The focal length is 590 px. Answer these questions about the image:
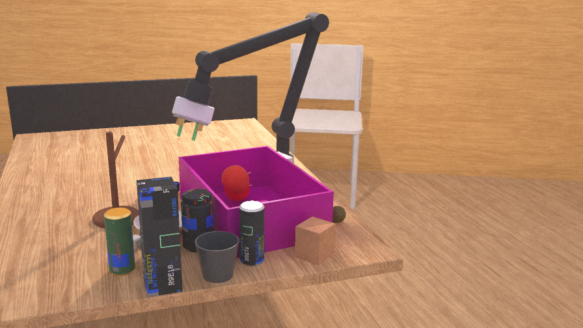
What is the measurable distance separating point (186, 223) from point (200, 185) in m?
0.144

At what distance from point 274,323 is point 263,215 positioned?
1.146m

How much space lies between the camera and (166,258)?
1.141 metres

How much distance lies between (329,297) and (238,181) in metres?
1.126

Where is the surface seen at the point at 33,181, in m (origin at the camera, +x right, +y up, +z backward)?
(-0.750, -0.050, -1.727)

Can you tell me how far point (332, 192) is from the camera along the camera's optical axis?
4.489 ft

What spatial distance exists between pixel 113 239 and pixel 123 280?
0.088 metres

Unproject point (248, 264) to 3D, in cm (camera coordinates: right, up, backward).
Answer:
(-9.1, -21.5, -127.0)

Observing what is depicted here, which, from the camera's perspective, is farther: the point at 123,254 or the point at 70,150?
the point at 70,150

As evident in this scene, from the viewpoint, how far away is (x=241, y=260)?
1278 millimetres

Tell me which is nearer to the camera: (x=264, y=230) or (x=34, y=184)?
(x=264, y=230)

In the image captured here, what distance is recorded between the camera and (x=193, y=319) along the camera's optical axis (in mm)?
2291

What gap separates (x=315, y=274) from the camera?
1.258 m

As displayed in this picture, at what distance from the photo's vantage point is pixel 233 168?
1509 mm

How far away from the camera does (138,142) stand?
6.896 ft

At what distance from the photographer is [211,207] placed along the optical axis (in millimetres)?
1316

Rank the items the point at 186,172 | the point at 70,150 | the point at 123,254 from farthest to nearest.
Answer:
the point at 70,150 → the point at 186,172 → the point at 123,254
